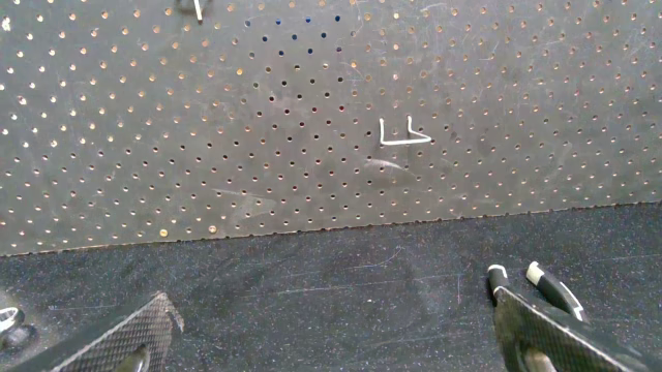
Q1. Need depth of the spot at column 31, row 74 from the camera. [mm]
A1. Around 289 mm.

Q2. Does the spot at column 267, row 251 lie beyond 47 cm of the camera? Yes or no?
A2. No

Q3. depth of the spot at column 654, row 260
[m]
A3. It's about 0.303 m away.

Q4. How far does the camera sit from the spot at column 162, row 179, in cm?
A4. The camera is 33.3 cm from the spot at column 162, row 179.

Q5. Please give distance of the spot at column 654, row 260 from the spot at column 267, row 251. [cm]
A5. Around 36.0 cm.

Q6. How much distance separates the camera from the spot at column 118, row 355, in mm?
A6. It's about 78 mm away.

